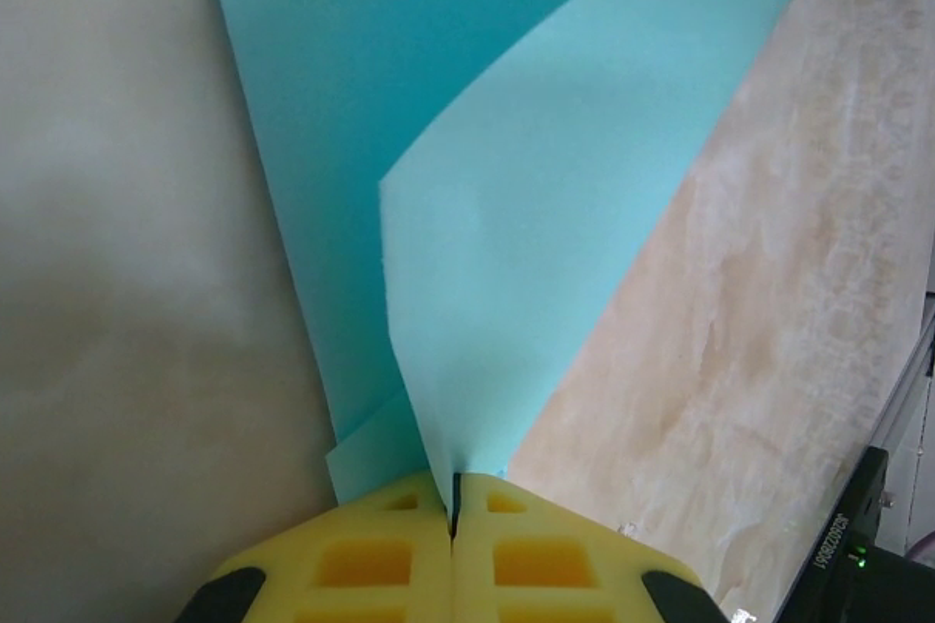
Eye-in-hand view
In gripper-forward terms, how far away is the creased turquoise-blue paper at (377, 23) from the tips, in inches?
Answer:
0.2 inches
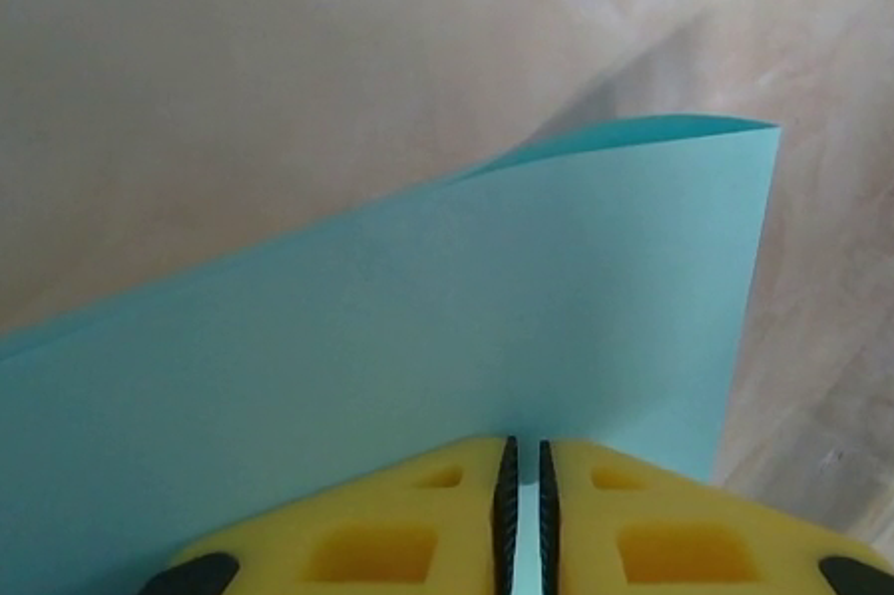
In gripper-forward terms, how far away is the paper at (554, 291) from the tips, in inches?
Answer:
0.2 inches
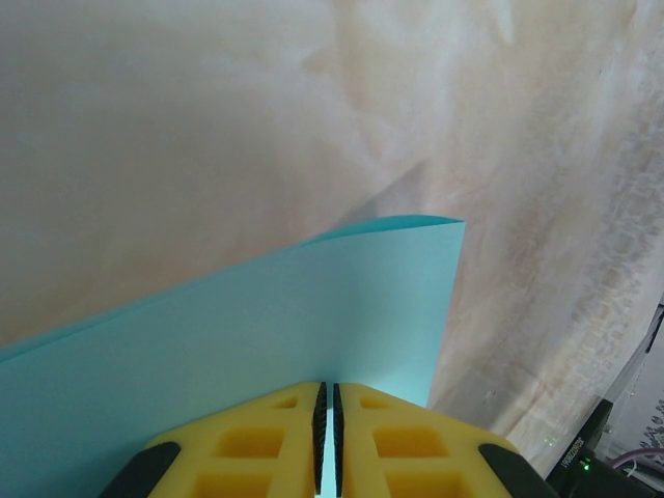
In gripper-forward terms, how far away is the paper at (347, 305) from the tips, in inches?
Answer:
0.3 inches
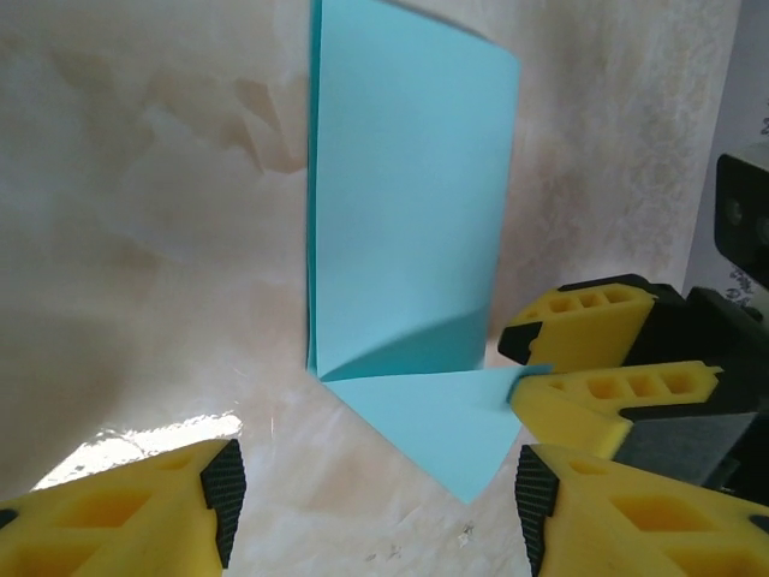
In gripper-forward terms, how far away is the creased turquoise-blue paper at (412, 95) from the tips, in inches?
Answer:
3.8 inches
